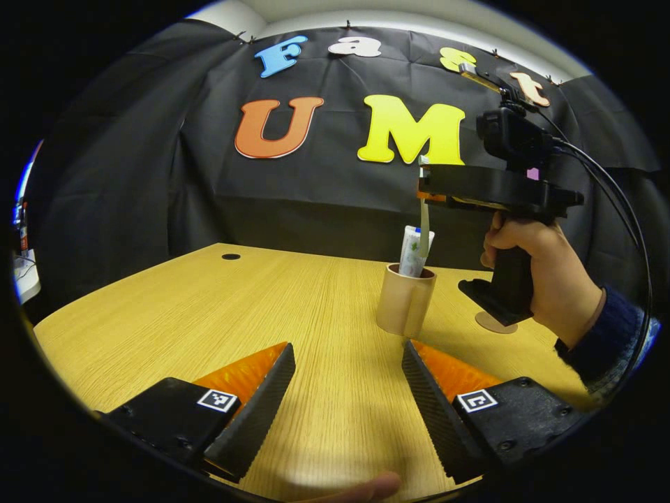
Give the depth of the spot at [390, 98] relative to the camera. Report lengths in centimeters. 55.8 cm
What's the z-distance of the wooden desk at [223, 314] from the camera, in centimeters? 29.0 cm
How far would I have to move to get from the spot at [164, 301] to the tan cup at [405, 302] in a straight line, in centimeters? 38.2 cm
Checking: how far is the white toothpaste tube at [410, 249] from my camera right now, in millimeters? 316 mm
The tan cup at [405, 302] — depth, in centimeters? 27.6 cm
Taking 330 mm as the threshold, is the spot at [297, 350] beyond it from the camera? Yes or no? No
